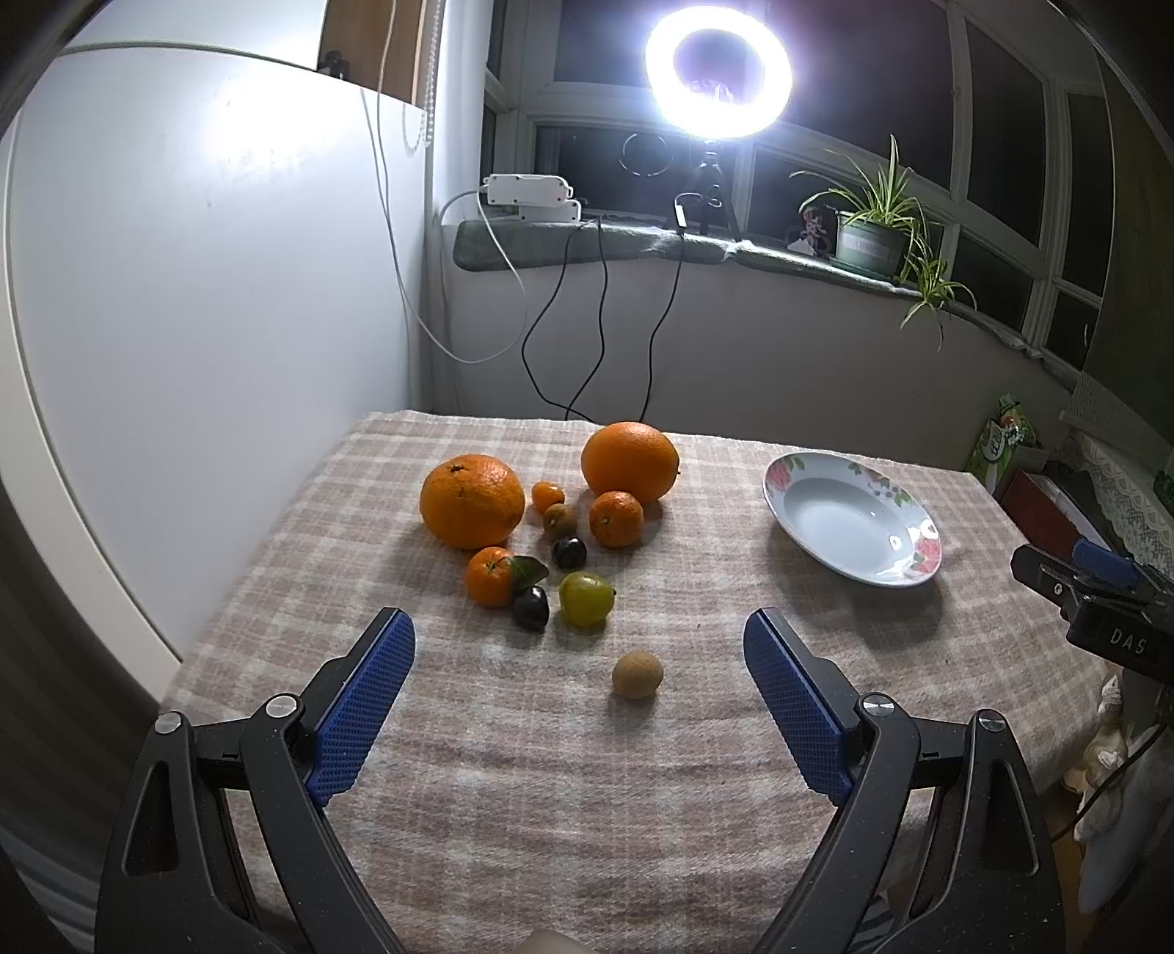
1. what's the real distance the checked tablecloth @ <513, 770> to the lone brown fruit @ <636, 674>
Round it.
8 centimetres
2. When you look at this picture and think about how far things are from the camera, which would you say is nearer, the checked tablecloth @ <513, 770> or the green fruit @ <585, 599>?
the checked tablecloth
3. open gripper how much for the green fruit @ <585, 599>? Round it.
3 centimetres
